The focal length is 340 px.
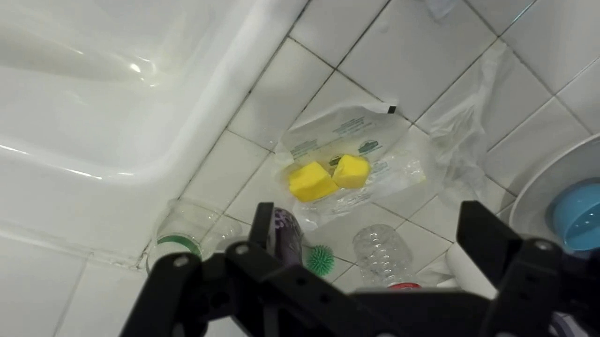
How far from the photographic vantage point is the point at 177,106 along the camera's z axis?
0.404 m

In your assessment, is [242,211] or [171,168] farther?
[242,211]

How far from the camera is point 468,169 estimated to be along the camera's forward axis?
41.1cm

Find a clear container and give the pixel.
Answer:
(187,229)

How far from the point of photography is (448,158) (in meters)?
0.399

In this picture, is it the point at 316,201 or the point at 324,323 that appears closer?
the point at 324,323

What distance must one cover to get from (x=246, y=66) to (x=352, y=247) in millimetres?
297

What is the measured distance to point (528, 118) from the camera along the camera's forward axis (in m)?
0.383

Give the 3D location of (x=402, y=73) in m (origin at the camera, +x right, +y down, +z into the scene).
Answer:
(0.096, -0.094, 0.330)

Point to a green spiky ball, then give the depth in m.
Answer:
(320,260), 0.461 m

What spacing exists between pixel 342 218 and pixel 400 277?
9.9 cm

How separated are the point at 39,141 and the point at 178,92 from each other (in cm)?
16.1

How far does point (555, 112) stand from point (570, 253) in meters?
0.238

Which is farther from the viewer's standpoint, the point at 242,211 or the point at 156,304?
the point at 242,211

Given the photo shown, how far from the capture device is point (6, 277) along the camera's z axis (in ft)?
1.197

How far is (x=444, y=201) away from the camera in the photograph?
1.468 ft

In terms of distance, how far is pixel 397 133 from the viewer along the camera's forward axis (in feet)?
1.219

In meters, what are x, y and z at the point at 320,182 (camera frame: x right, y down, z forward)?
(0.019, 0.012, 0.362)

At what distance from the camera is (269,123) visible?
34.6 centimetres
